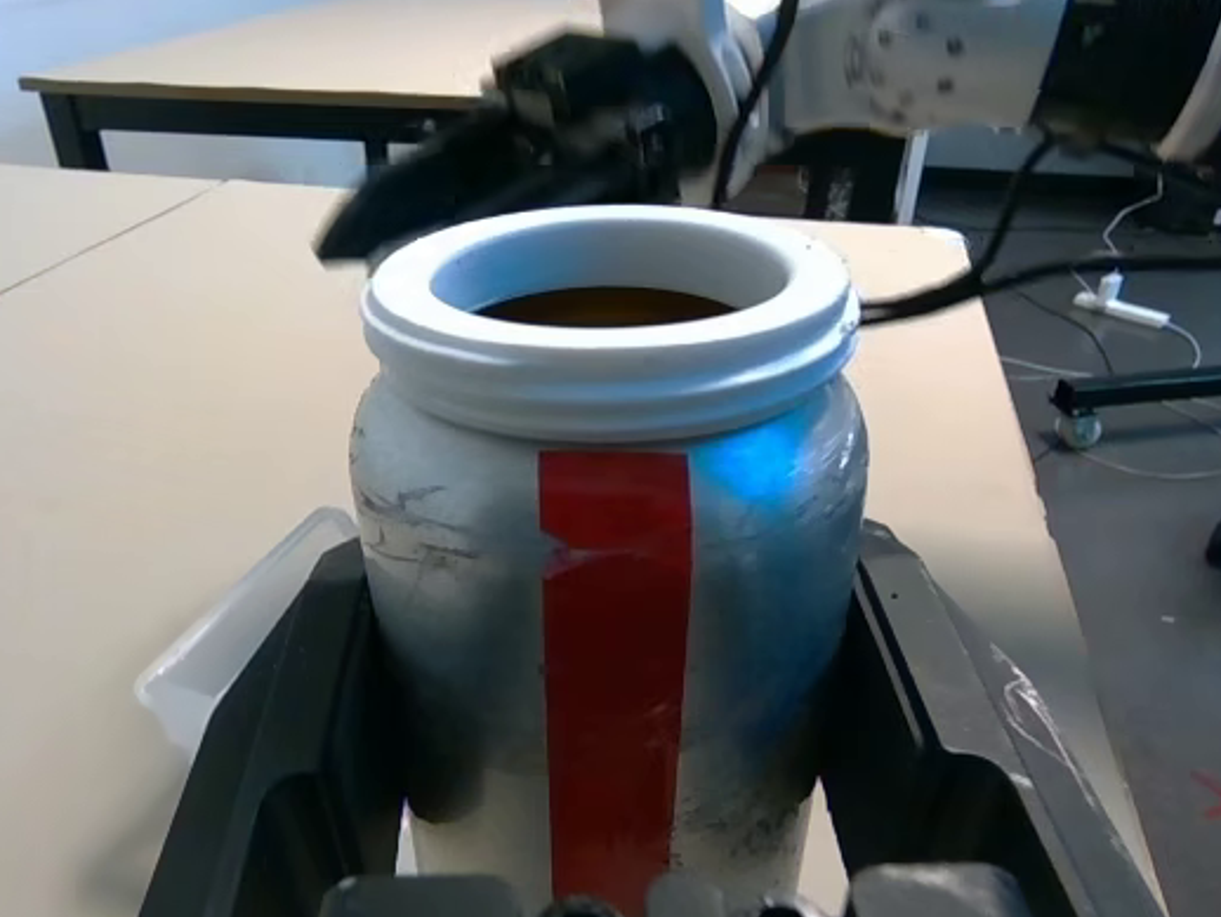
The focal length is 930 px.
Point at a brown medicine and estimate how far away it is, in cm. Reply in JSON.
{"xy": [606, 305], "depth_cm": 10.4}
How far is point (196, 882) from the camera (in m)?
0.07
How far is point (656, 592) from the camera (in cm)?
7.6
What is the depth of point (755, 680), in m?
0.08
